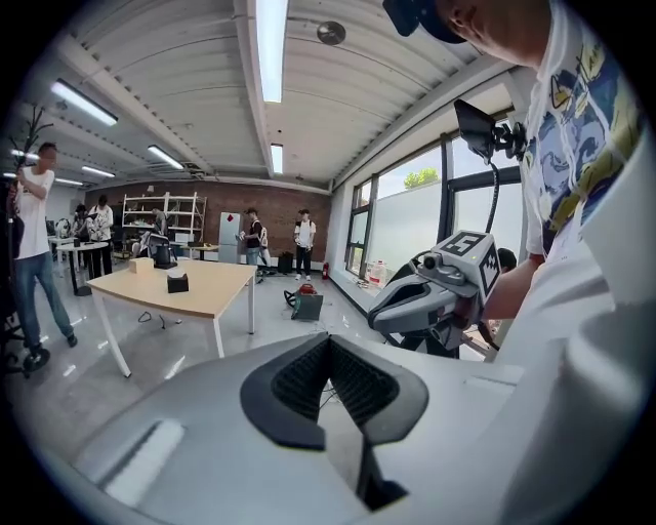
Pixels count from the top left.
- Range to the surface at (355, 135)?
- About 2.18 m from the camera.
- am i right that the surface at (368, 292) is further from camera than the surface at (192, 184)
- No.
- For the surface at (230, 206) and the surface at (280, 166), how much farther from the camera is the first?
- 1.12 m more distance.
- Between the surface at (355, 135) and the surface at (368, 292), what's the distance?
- The distance is about 2.62 m.
